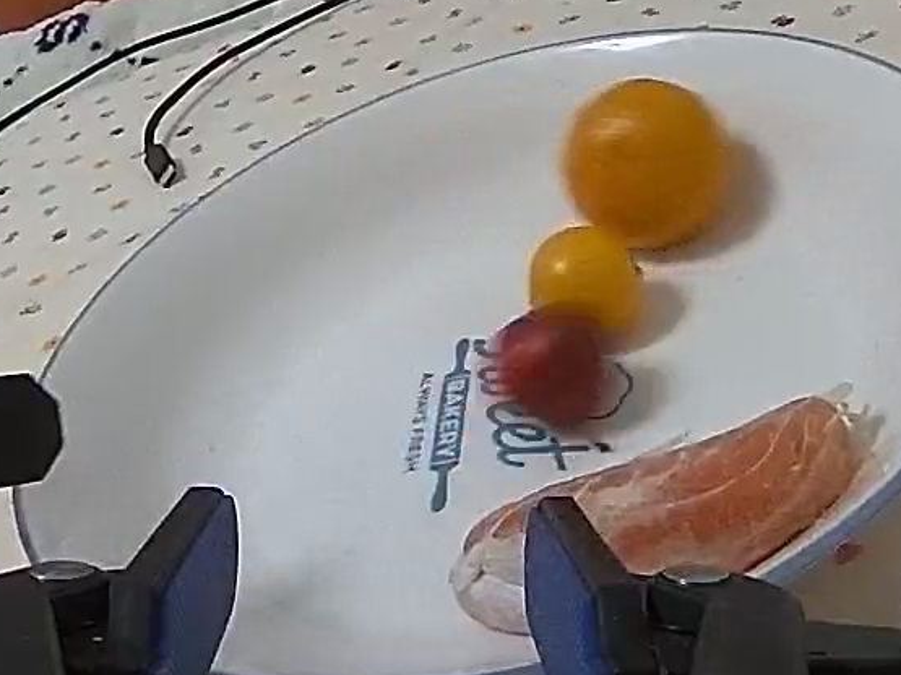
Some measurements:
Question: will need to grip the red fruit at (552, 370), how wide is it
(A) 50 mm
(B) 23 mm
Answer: (B)

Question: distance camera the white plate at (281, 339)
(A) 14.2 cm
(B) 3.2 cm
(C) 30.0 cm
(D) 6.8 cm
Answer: (C)

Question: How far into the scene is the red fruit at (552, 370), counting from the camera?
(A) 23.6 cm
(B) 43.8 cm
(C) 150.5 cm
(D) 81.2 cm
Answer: (A)

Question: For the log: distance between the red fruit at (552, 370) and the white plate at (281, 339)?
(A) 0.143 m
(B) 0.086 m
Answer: (B)

